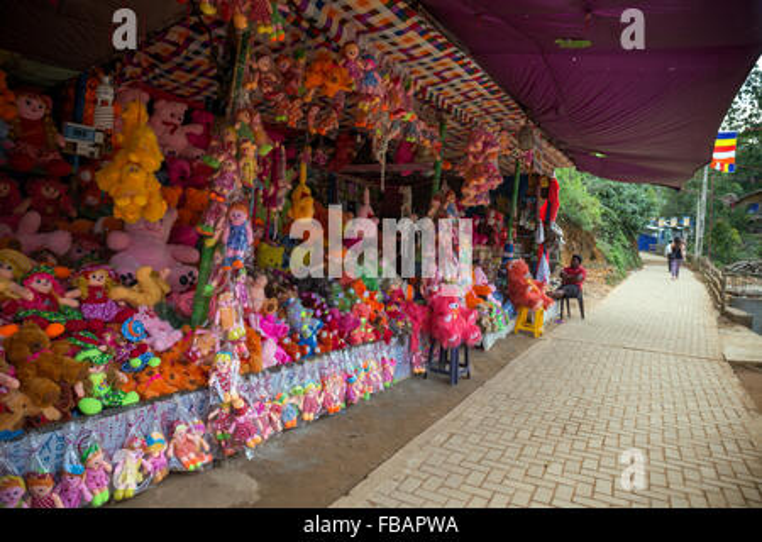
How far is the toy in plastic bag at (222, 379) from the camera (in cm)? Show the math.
Edges: (229, 350), (221, 403)
True span ~ 34.2 cm
Span in the image = sqrt((229 - 221)**2 + (403 - 350)**2) = 54 px
Focal length ~ 450 px
Depth = focal length * true span / span in the image = 450 * 34.2 / 54 = 285.0 cm
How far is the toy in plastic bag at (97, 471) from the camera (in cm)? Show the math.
Edges: (92, 435), (101, 506)
True span ~ 37.1 cm
Span in the image = sqrt((101 - 92)**2 + (506 - 435)**2) = 72 px
Depth = focal length * true span / span in the image = 450 * 37.1 / 72 = 231.9 cm
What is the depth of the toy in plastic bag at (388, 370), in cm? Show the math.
Edges: (386, 355), (388, 388)
True span ~ 33.7 cm
Span in the image = sqrt((388 - 386)**2 + (388 - 355)**2) = 33 px
Depth = focal length * true span / span in the image = 450 * 33.7 / 33 = 459.5 cm
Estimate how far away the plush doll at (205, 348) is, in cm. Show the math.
Edges: (200, 327), (200, 365)
True span ~ 24.4 cm
Span in the image = 365 - 327 = 38 px
Depth = focal length * true span / span in the image = 450 * 24.4 / 38 = 288.9 cm
